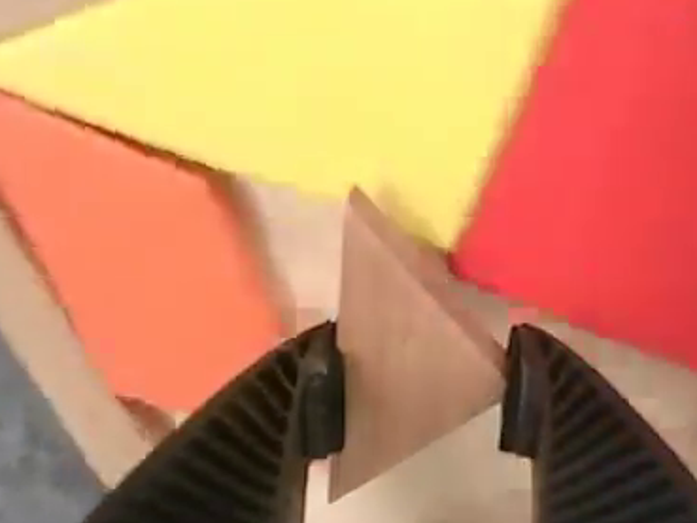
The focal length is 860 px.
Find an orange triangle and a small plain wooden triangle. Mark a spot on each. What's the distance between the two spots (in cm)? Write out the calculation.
Orange triangle: at (108, 236), depth ≈ 11.8 cm
Small plain wooden triangle: at (403, 329), depth ≈ 11.3 cm
Gap in the image plane ≈ 4.2 cm
Depth gap = 11.8 - 11.3 = 0.5 cm
Total distance = √(gap in the image plane² + depth gap²) = √(4.2² + 0.5²) = 4.2 cm
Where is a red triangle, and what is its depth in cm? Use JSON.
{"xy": [637, 201], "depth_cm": 13.0}
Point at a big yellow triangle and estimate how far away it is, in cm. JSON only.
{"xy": [335, 67], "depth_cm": 11.6}
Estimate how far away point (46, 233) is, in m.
0.116
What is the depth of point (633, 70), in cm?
12.3
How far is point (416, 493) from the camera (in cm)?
15.0
